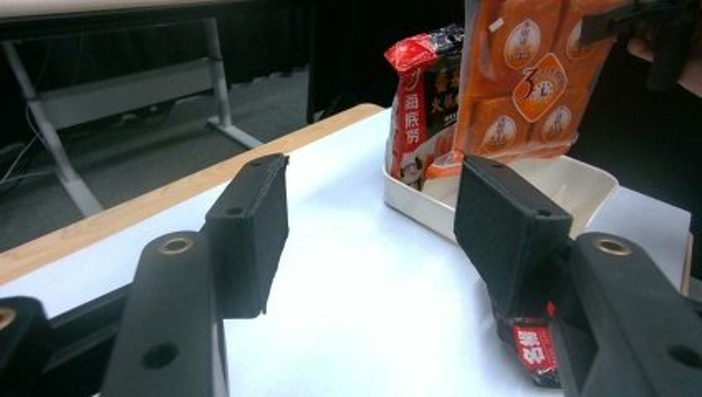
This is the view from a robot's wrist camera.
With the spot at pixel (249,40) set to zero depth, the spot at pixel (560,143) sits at -1.98 m.
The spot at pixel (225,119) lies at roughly 1.89 m from the camera.
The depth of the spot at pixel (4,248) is 1.23 m.
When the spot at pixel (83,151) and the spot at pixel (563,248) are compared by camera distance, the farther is the spot at pixel (83,151).
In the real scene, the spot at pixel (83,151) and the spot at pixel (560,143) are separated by 2.05 m, point to point.
